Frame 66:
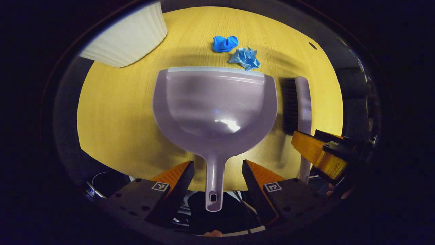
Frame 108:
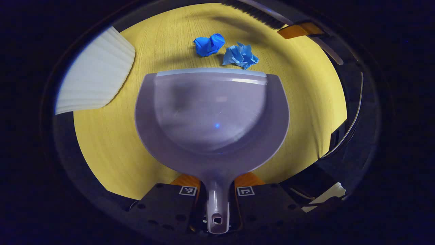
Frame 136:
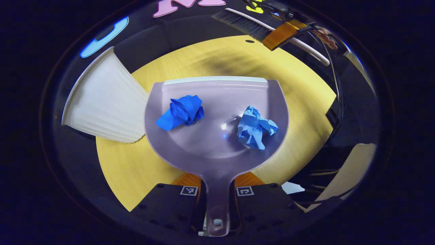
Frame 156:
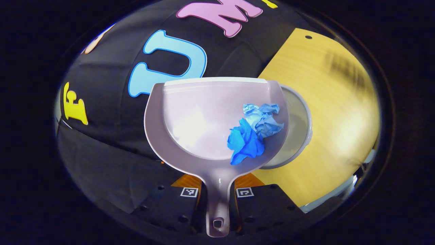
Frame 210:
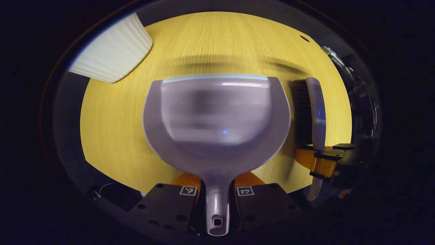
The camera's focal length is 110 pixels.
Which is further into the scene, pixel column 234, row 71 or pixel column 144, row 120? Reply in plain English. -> Depth comparison of pixel column 234, row 71 and pixel column 144, row 120: the farther is pixel column 234, row 71.
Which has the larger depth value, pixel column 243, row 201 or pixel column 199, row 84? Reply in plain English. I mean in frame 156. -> Between pixel column 199, row 84 and pixel column 243, row 201, the one that lies farther from the camera is pixel column 199, row 84.
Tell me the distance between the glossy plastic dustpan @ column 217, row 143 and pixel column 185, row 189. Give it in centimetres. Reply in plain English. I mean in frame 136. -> The segment joining the glossy plastic dustpan @ column 217, row 143 and pixel column 185, row 189 has a length of 8.5 centimeters.
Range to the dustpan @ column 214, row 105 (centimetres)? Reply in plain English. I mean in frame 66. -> By my estimate, the dustpan @ column 214, row 105 is 18.4 centimeters from the camera.
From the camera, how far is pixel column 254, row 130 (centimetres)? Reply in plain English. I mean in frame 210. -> The camera's distance to pixel column 254, row 130 comes out to 13.5 centimeters.
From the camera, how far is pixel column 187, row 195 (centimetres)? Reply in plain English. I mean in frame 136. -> The range from the camera to pixel column 187, row 195 is 6.2 centimeters.
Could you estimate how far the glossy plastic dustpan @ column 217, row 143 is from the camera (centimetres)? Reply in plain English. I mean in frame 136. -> The photo places the glossy plastic dustpan @ column 217, row 143 at a depth of 14.5 centimeters.
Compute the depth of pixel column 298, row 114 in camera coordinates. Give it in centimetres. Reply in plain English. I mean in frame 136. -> Pixel column 298, row 114 sits 18.1 centimeters from the camera.
